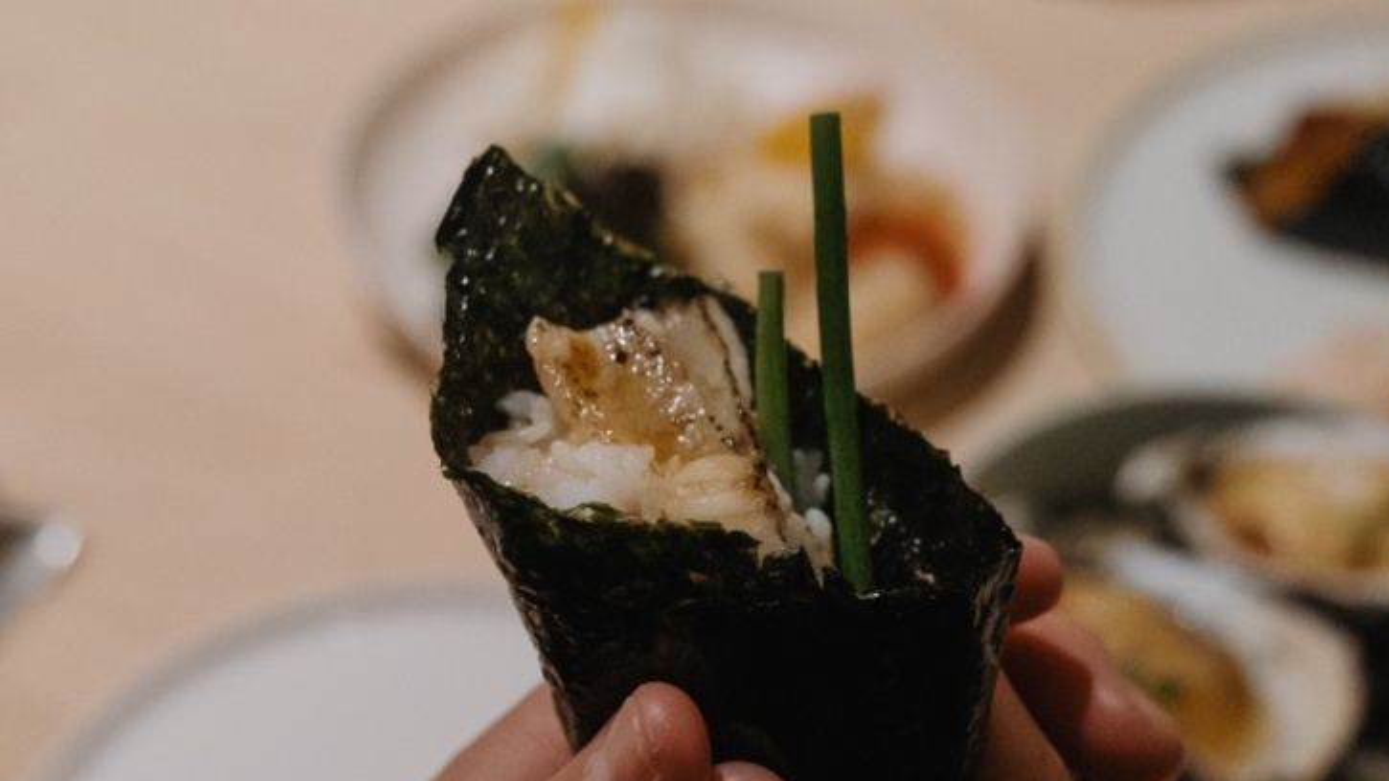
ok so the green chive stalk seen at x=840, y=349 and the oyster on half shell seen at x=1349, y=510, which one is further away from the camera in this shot That's the oyster on half shell.
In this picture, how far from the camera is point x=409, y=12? 73.9 cm from the camera.
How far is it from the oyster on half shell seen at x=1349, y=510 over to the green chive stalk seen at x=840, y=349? Roughly 26.3 cm in a straight line.
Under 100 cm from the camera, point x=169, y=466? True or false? true
